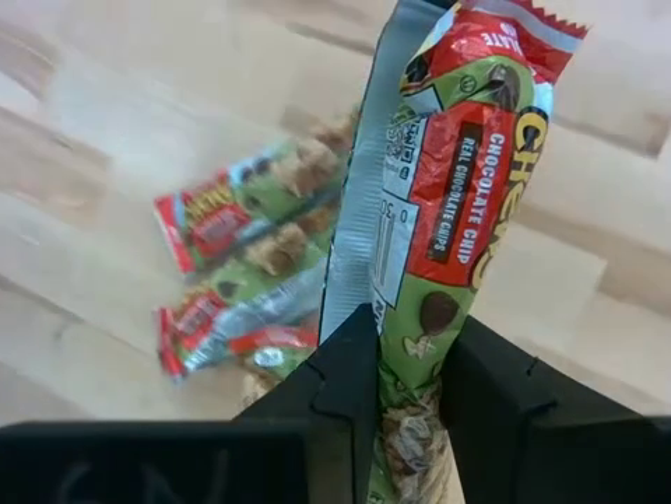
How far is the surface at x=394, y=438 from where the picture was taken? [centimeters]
It's about 9.1 cm away.
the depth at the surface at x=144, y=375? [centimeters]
The camera is 24.5 cm from the surface at x=144, y=375.
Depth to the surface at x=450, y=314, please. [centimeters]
8.0 cm or so.
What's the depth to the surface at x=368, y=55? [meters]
Roughly 0.198 m.
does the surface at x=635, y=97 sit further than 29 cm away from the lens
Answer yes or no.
No
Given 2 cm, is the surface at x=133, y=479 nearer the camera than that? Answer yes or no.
No
